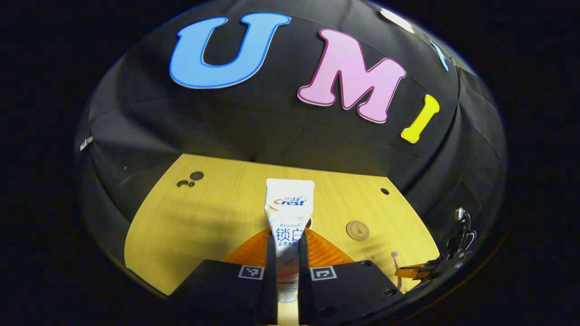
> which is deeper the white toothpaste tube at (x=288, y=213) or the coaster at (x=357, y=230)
The coaster
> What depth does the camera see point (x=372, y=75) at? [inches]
11.9 inches
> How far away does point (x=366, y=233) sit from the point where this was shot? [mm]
359 millimeters
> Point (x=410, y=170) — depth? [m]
0.681 meters
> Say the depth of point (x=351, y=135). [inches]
18.7 inches
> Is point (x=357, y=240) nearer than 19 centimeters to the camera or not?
No
